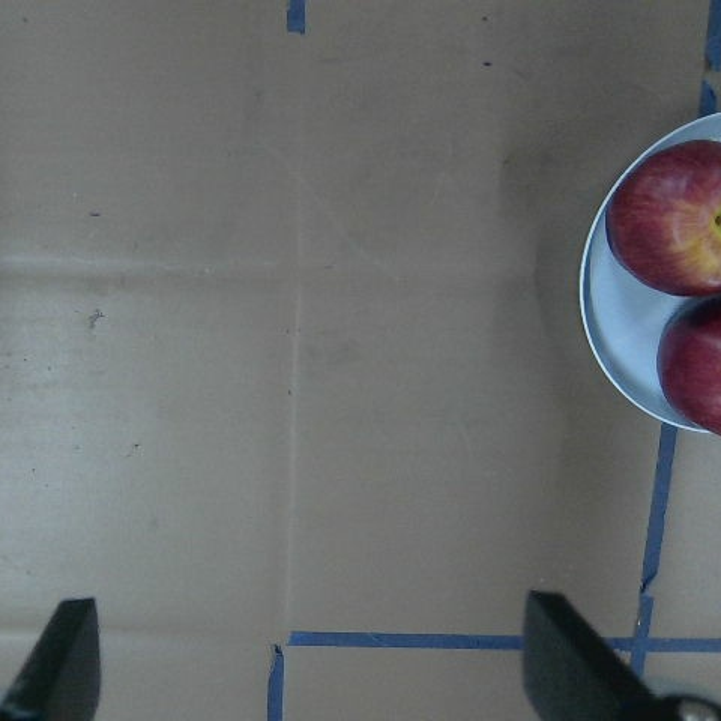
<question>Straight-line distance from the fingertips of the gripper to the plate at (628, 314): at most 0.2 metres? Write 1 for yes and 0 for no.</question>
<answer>0</answer>
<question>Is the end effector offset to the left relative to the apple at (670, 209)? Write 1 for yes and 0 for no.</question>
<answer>1</answer>
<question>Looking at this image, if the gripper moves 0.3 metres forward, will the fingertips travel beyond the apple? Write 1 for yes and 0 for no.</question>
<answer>1</answer>
